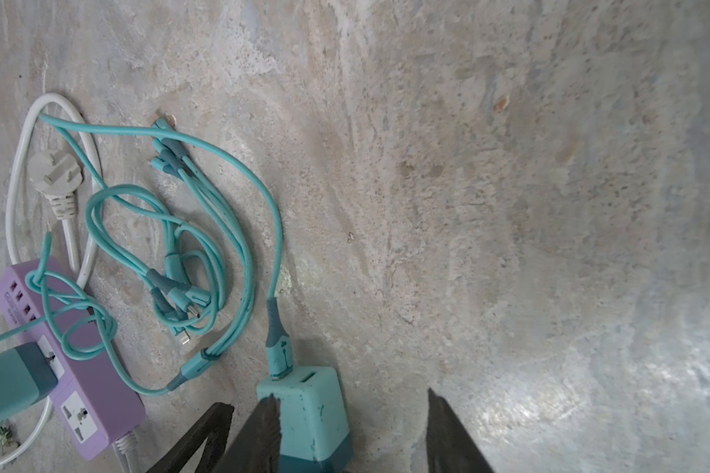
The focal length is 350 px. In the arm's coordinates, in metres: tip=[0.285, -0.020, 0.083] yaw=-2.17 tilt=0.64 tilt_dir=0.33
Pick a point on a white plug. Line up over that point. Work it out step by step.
White plug: at (53, 165)
Going straight down, the gripper lands at: (430, 325)
Offset right in the image ≈ -0.305 m
Offset up in the image ≈ 0.074 m
Image right, in the arm's axes = (cos(yaw), sin(yaw)) = (cos(-2.17), sin(-2.17)) = (-0.564, -0.826)
Image up, in the arm's axes = (-sin(yaw), cos(yaw)) = (0.826, -0.564)
Move = offset right × image right + offset up × image up = -0.305 × (-0.564, -0.826) + 0.074 × (0.826, -0.564) = (0.233, 0.210) m
Target = tip + move = (0.285, -0.020) + (0.233, 0.210) = (0.518, 0.190) m
Distance to move = √(0.233² + 0.210²) = 0.314 m
Lined up before moving (within 0.02 m)? 0.314 ≥ 0.02, so no
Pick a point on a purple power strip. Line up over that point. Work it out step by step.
Purple power strip: at (100, 409)
Going straight down, the gripper lands at: (430, 325)
Offset right in the image ≈ -0.253 m
Offset up in the image ≈ -0.104 m
Image right, in the arm's axes = (cos(yaw), sin(yaw)) = (cos(-2.17), sin(-2.17)) = (-0.564, -0.826)
Image up, in the arm's axes = (-sin(yaw), cos(yaw)) = (0.826, -0.564)
Move = offset right × image right + offset up × image up = -0.253 × (-0.564, -0.826) + (-0.104) × (0.826, -0.564) = (0.057, 0.268) m
Target = tip + move = (0.285, -0.020) + (0.057, 0.268) = (0.342, 0.248) m
Distance to move = √(0.057² + 0.268²) = 0.274 m
Lined up before moving (within 0.02 m)? 0.274 ≥ 0.02, so no
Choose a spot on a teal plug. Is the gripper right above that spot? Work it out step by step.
Teal plug: at (8, 381)
Going straight down, the gripper lands at: (430, 325)
Offset right in the image ≈ -0.298 m
Offset up in the image ≈ -0.076 m
Image right, in the arm's axes = (cos(yaw), sin(yaw)) = (cos(-2.17), sin(-2.17)) = (-0.564, -0.826)
Image up, in the arm's axes = (-sin(yaw), cos(yaw)) = (0.826, -0.564)
Move = offset right × image right + offset up × image up = -0.298 × (-0.564, -0.826) + (-0.076) × (0.826, -0.564) = (0.105, 0.289) m
Target = tip + move = (0.285, -0.020) + (0.105, 0.289) = (0.390, 0.269) m
Distance to move = √(0.105² + 0.289²) = 0.307 m
Lined up (within 0.02 m)? 0.307 ≥ 0.02, so no
